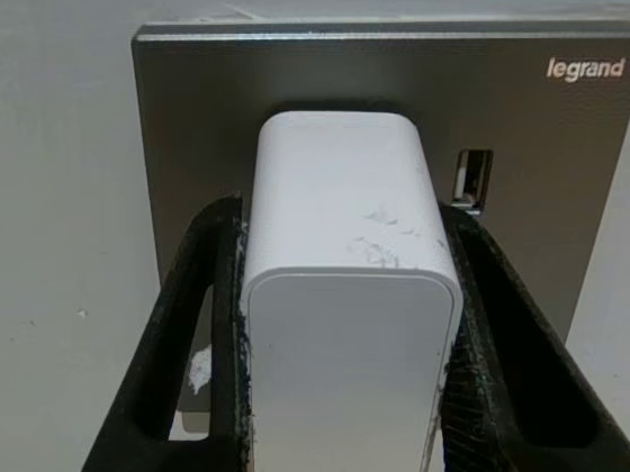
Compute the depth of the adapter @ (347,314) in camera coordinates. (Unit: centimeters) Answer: 9.8 centimeters
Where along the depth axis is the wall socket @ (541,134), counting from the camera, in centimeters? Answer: 14.2 centimeters
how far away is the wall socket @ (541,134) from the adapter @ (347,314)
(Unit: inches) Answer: 2.6 inches
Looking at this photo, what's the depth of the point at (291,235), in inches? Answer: 3.9 inches
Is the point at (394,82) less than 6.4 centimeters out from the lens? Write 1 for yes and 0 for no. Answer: 0
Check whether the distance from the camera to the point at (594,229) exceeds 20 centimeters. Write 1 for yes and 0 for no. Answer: 0
